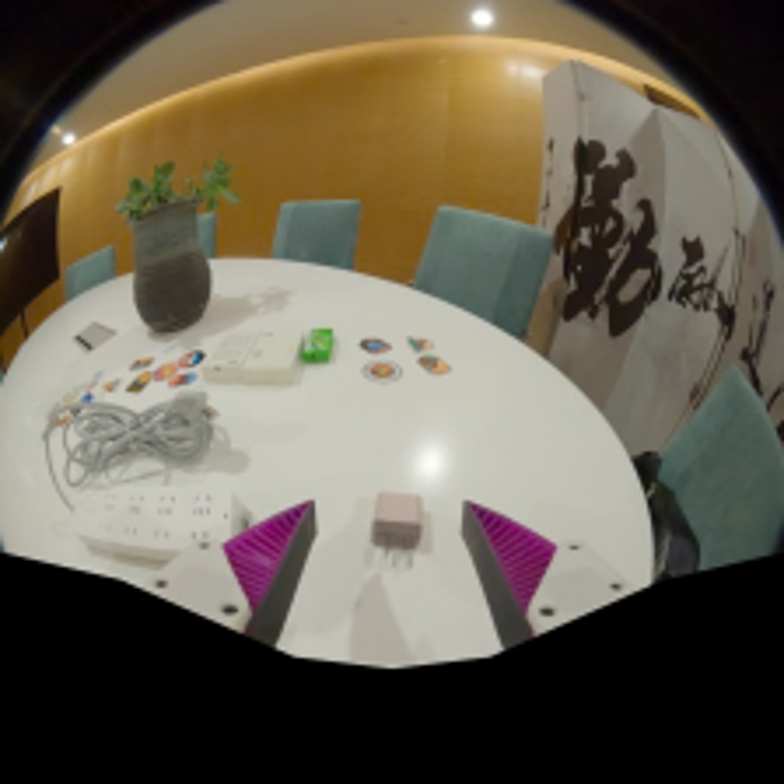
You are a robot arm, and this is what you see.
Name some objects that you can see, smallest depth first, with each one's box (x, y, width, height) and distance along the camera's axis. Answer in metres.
1. white power strip: [203, 329, 98, 56]; 0.414 m
2. round colorful sticker: [154, 364, 24, 18]; 0.420 m
3. dark gray vase: [130, 203, 80, 129]; 0.452 m
4. round colorful sticker: [364, 364, 38, 18]; 0.454 m
5. green box: [301, 329, 31, 35]; 0.458 m
6. round colorful sticker: [178, 350, 28, 18]; 0.460 m
7. teal chair: [413, 206, 140, 130]; 0.919 m
8. teal chair: [273, 200, 87, 70]; 1.278 m
9. teal chair: [196, 214, 21, 45]; 1.321 m

